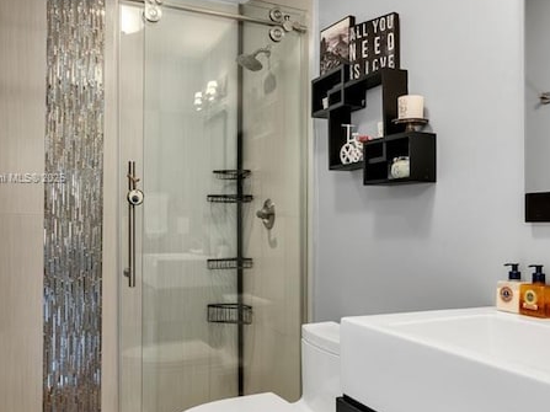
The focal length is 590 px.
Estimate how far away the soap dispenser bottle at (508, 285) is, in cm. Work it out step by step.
Endpoints: (510, 262), (507, 312)
Actual size ~ 12.7 cm
Apparent size = sqrt((510 - 507)**2 + (312 - 262)**2) = 50 px
Distance from the camera = focal length * actual size / apparent size = 590 * 12.7 / 50 = 149.9 cm
